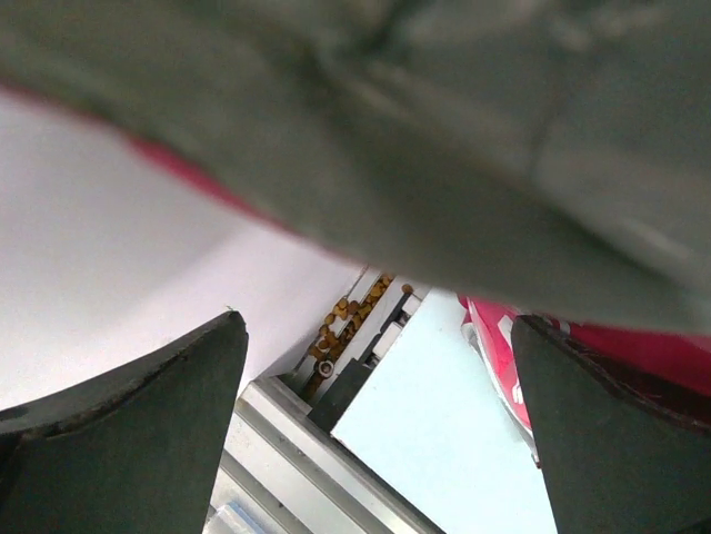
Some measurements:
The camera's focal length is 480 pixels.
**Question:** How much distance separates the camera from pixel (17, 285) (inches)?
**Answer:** 4.7 in

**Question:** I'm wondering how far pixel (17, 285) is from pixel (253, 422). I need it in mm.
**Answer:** 177 mm

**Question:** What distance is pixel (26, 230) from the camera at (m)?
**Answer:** 0.112 m

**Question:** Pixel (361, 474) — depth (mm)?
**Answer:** 253 mm

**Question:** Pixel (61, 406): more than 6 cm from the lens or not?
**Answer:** Yes

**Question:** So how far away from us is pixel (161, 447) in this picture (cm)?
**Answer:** 9.7 cm

